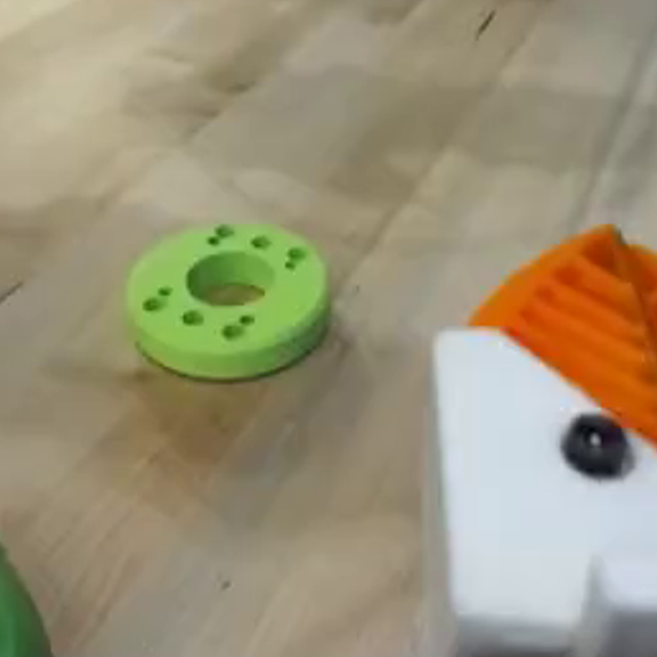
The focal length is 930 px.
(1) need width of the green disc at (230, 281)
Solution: about 9 cm
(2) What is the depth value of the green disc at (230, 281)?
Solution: about 43 cm
